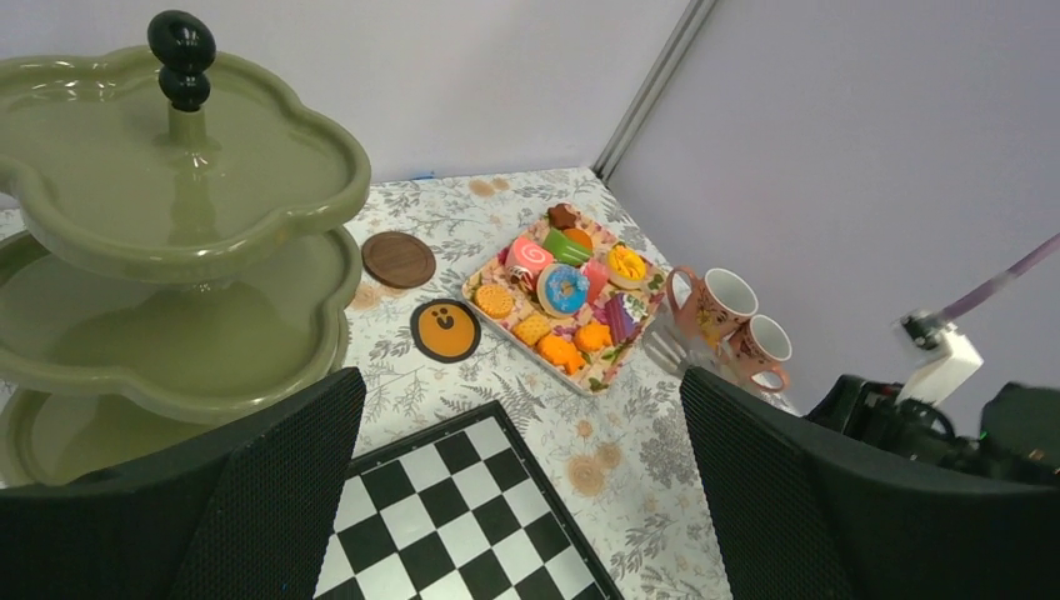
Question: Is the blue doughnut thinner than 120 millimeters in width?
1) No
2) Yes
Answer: 2

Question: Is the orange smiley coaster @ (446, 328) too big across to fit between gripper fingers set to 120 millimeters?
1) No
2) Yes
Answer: 1

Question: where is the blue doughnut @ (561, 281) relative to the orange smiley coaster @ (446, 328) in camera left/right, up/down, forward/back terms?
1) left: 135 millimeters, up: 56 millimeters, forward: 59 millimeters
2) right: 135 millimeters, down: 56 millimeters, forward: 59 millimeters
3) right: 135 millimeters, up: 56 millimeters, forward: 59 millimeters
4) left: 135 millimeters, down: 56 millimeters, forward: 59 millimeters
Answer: 3

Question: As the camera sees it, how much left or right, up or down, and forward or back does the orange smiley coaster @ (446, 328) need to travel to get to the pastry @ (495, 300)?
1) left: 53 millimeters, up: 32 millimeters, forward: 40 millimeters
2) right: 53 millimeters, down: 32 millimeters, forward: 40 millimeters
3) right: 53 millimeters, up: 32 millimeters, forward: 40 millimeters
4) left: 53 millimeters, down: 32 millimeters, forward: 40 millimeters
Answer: 3

